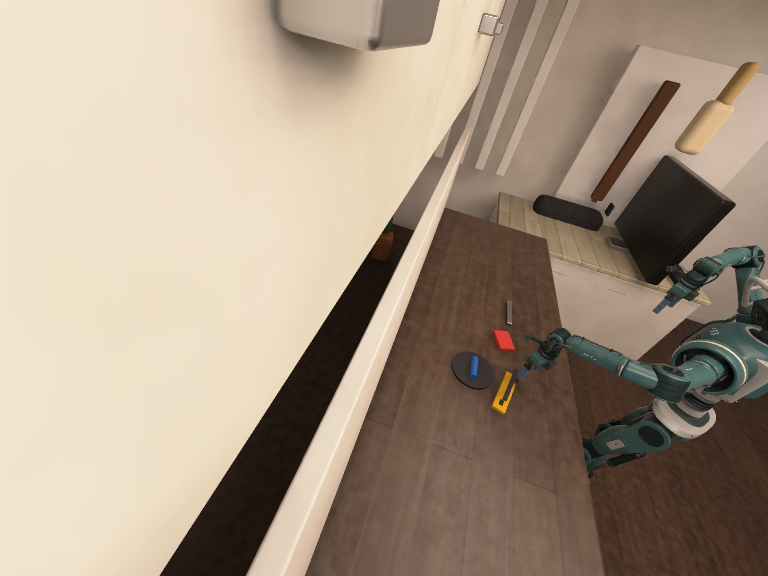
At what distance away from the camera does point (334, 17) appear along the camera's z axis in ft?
0.350

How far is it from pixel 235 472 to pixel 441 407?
4.125ft

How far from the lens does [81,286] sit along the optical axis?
0.266 ft

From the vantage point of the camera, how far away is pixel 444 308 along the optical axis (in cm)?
161.7

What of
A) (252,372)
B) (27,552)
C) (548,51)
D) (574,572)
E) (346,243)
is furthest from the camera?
(548,51)

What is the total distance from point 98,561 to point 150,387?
70mm

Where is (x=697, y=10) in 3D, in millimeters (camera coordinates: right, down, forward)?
(2200, -1947, 2269)

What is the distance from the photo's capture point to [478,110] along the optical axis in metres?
2.741

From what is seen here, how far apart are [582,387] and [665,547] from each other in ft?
3.337

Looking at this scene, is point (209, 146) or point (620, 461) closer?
point (209, 146)

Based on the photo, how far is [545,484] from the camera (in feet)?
3.490

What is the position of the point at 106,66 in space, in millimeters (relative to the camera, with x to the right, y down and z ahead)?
(-60, -48, 70)

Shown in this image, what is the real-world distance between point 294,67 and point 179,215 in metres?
0.081

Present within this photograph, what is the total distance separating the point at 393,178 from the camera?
413 millimetres

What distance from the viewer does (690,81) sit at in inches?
90.99

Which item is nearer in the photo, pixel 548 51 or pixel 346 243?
pixel 346 243

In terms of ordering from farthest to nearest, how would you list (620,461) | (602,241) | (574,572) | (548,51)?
(602,241) > (548,51) > (620,461) > (574,572)

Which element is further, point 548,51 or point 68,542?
point 548,51

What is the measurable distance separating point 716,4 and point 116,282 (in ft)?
12.268

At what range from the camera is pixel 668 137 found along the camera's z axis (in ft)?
8.304

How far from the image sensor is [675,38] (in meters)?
2.379

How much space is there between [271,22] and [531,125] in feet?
11.366

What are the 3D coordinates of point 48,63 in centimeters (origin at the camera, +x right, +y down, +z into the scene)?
(-6.3, -4.2, 6.1)
